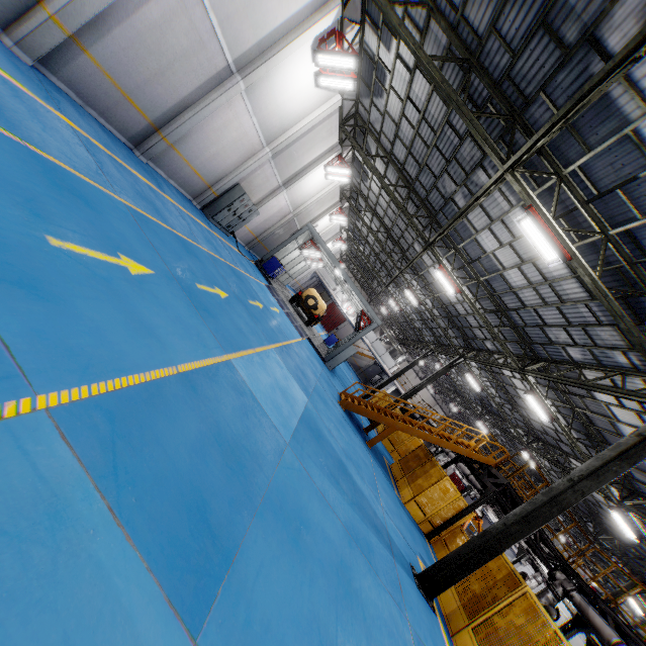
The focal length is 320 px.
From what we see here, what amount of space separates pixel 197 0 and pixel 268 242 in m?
16.6

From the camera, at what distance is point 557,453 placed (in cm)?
2169

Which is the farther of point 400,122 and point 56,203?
point 400,122

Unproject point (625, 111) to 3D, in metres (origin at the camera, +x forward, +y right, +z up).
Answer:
(6.39, 5.96, 4.17)

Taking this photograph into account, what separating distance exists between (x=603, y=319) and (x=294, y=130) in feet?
45.1

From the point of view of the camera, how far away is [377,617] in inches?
200

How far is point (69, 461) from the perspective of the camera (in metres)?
2.31

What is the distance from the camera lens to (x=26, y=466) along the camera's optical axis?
6.72 feet

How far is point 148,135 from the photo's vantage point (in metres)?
10.2

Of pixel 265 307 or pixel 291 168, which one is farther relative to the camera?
pixel 291 168

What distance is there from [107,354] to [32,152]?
3.58 metres

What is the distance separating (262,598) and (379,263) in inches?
1220

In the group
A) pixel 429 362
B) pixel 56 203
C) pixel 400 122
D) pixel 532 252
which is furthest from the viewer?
pixel 429 362

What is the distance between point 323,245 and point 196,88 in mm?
11910

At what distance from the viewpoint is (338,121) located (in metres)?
16.0

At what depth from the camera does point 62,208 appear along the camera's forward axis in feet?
14.3

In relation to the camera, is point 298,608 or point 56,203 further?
point 56,203

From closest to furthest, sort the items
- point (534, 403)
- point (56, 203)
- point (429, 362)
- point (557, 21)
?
point (56, 203), point (557, 21), point (534, 403), point (429, 362)

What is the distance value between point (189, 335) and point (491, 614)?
965 centimetres

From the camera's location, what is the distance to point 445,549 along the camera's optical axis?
13.2 m

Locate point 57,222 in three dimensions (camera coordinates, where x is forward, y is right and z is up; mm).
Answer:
(4037, -3328, 1253)

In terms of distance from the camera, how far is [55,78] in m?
7.41

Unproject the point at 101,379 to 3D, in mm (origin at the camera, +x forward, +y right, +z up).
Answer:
(3067, -2103, -536)
